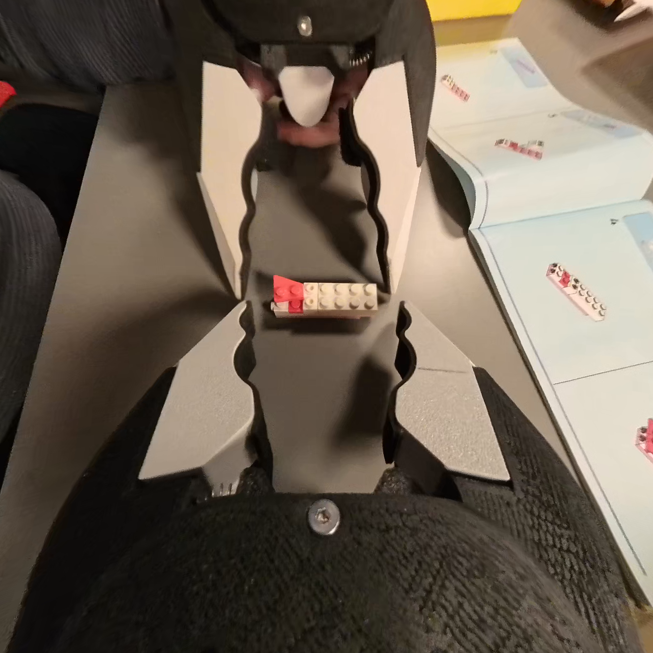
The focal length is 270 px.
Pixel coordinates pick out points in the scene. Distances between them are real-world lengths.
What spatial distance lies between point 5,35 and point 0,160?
13.1 centimetres

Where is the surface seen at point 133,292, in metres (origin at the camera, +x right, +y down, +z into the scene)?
(-0.114, -0.020, 0.163)

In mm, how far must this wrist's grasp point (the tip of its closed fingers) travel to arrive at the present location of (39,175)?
332

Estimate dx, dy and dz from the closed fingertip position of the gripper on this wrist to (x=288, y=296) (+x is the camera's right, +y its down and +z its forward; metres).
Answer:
(-0.020, -0.003, -0.008)

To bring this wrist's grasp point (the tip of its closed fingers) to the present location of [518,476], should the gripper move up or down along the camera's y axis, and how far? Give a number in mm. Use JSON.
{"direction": "down", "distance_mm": 46}

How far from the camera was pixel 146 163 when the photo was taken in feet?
0.642

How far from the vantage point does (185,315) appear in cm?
15.8

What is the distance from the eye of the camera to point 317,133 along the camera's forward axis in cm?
17.3

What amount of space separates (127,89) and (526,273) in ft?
1.082

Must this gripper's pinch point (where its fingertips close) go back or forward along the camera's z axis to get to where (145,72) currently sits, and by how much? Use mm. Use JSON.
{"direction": "forward", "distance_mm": 62}

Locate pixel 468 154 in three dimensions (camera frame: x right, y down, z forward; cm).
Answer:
(9.4, -11.3, 18.1)

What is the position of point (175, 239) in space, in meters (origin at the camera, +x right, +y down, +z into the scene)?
(-0.096, -0.056, 0.175)

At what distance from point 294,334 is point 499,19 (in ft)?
1.185

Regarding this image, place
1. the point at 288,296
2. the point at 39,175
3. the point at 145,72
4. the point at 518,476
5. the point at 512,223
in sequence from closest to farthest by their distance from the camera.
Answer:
the point at 518,476 → the point at 288,296 → the point at 512,223 → the point at 145,72 → the point at 39,175

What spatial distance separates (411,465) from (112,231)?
0.215 m

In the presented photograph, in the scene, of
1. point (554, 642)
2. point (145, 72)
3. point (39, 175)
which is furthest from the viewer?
point (39, 175)

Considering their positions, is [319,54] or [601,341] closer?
[319,54]

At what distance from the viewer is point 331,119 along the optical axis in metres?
0.164

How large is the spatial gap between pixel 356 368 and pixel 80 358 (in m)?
0.150

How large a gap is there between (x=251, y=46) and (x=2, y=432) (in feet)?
0.905

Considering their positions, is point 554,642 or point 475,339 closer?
point 554,642

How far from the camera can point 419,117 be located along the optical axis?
12.2cm

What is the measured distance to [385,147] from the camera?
0.411 feet

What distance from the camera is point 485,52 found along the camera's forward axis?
24.2 centimetres

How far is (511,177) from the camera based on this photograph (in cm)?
16.7

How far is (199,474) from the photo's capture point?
6.1 cm

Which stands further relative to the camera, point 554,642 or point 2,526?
point 2,526
